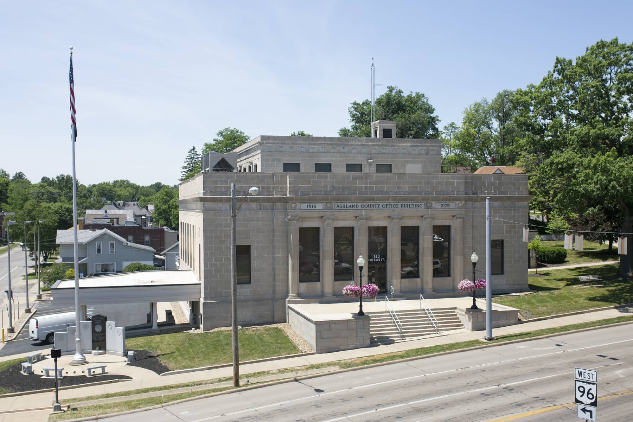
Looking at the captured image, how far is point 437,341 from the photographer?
28672mm

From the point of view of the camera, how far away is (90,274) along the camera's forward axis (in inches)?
2889

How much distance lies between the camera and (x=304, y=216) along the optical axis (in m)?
34.5

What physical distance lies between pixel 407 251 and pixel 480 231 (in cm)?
551

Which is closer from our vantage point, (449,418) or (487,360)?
(449,418)

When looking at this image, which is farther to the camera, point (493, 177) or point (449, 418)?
point (493, 177)

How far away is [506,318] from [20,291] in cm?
6250

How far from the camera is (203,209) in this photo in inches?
1302

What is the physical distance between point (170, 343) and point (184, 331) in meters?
3.16

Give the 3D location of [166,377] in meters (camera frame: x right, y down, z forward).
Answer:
(-7.03, 7.84, 25.30)

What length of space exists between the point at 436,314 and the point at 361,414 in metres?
15.2

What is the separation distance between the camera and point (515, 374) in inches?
873

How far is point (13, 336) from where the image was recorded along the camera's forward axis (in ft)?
140

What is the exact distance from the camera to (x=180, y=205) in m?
47.1

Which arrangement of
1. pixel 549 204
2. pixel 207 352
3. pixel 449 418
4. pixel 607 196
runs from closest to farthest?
pixel 449 418 → pixel 207 352 → pixel 607 196 → pixel 549 204

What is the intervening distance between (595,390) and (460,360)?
11748 millimetres

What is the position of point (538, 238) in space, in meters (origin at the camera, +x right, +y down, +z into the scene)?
(23.76, 2.92, 57.59)

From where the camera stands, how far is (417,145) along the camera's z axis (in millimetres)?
44625

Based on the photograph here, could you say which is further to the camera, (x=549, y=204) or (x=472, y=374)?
(x=549, y=204)

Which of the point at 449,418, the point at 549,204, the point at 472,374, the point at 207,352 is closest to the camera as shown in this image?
the point at 449,418

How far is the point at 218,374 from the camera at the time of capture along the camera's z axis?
2545 centimetres

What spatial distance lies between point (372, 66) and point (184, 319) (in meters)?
32.4

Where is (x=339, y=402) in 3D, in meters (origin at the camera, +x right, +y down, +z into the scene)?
(0.84, 7.07, 19.84)
